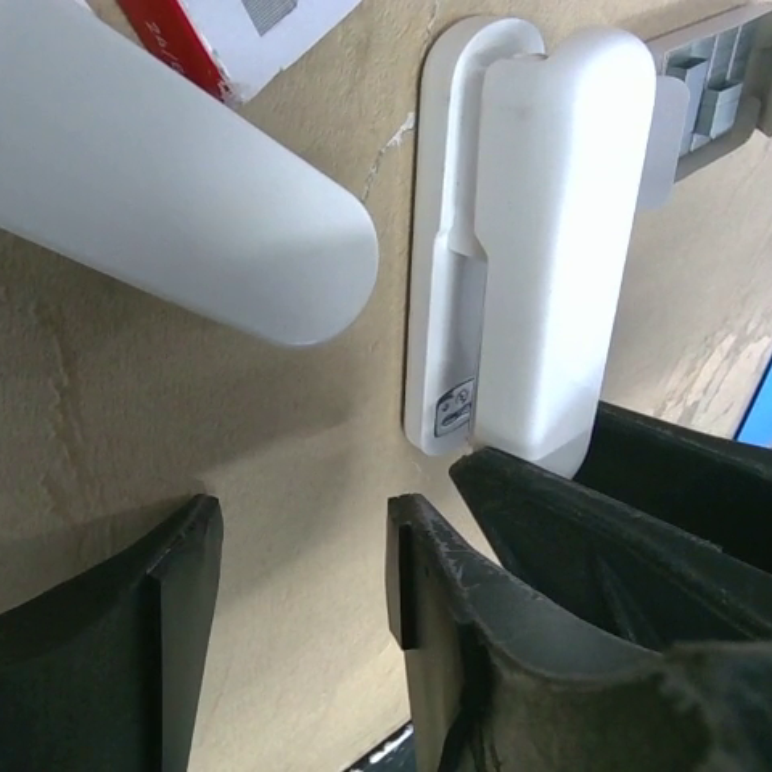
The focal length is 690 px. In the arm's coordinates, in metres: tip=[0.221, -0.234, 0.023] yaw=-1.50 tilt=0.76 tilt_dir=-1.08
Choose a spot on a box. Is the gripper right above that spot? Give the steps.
Box: pixel (225, 41)
Where the gripper would land: (266, 473)
Gap right in the image ≈ -0.016 m
Gap up in the image ≈ 0.090 m
Image right, in the arm's axes = (cos(yaw), sin(yaw)) = (cos(-1.50), sin(-1.50)) = (0.071, -0.997)
Image up, in the arm's axes = (-sin(yaw), cos(yaw)) = (0.997, 0.071)
Move = gap right * image right + gap up * image up = -0.016 * (0.071, -0.997) + 0.090 * (0.997, 0.071) = (0.089, 0.022) m
Goal = tip + move = (0.221, -0.234) + (0.089, 0.022) = (0.310, -0.212) m
Distance to move = sqrt(0.089^2 + 0.022^2) = 0.092 m
Lined up (within 0.02 m)? 0.092 >= 0.02, so no
